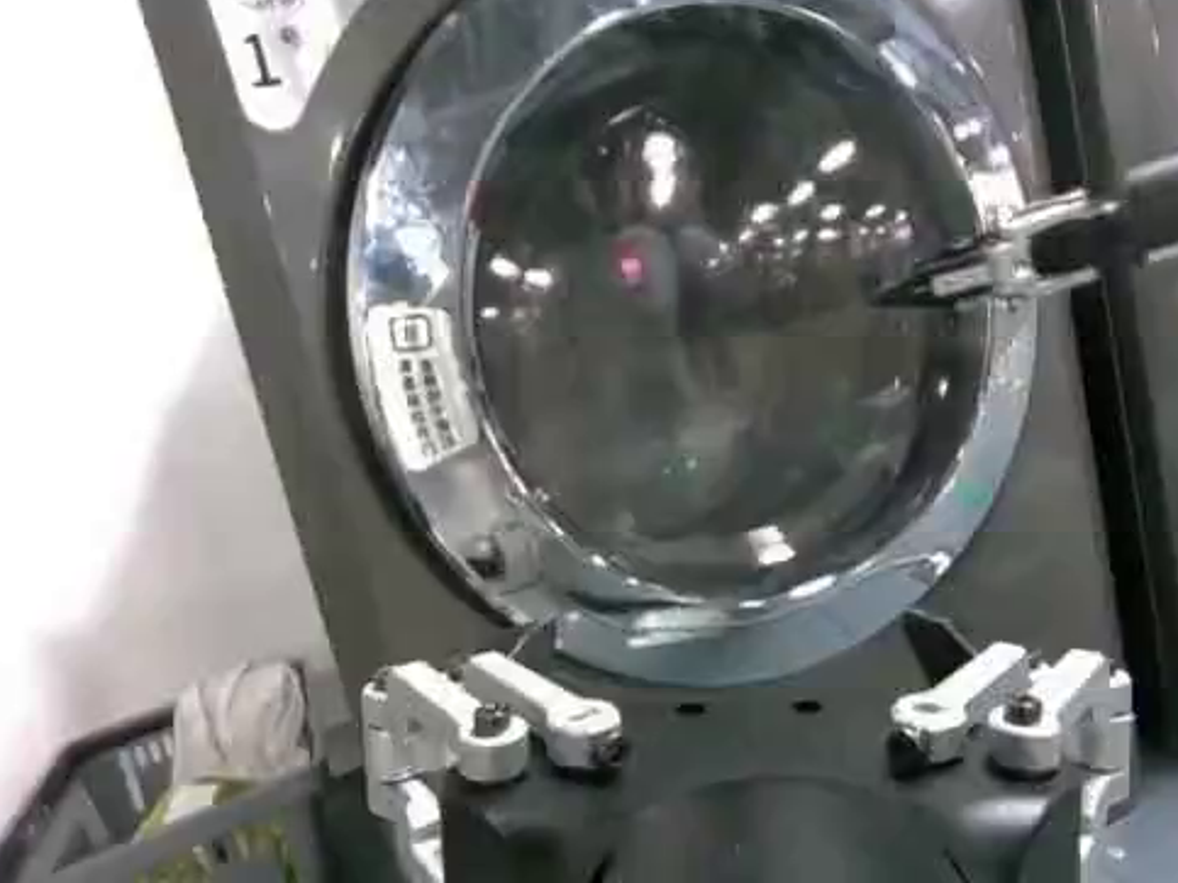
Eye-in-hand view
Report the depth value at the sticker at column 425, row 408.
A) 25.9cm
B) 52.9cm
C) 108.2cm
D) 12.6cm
B
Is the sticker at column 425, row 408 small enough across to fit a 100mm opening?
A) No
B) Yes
B
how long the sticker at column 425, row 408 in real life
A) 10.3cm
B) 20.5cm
A
